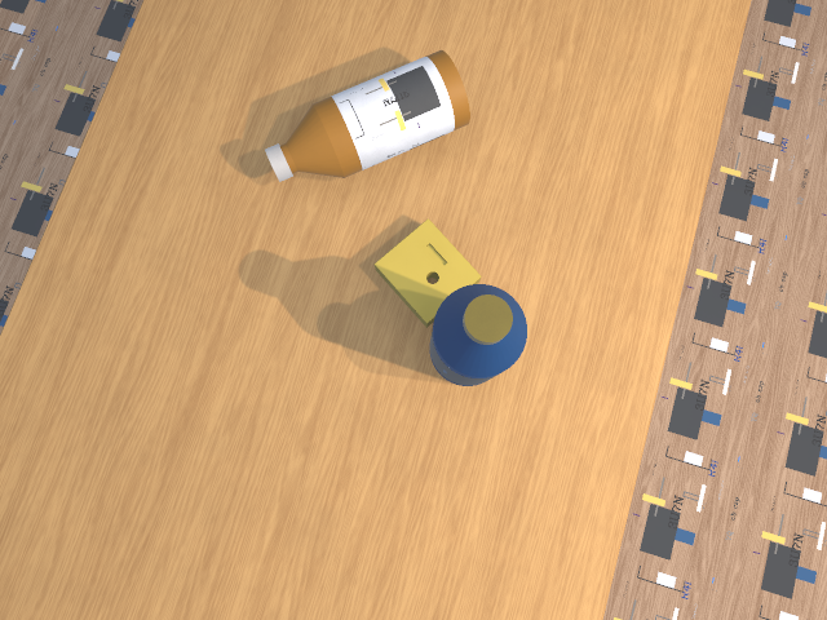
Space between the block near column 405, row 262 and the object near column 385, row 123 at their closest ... 6.4 cm
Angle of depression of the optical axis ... 80 deg
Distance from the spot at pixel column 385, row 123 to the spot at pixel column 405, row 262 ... 11.7 cm
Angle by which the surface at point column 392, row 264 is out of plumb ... 90 deg
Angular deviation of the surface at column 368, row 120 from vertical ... 69 deg
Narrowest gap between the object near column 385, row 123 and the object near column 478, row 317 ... 14.6 cm
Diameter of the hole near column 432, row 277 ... 1.1 cm
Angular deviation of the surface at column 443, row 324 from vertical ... 31 deg
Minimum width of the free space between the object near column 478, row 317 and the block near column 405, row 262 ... 0.4 cm
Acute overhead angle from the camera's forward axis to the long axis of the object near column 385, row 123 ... 66 deg
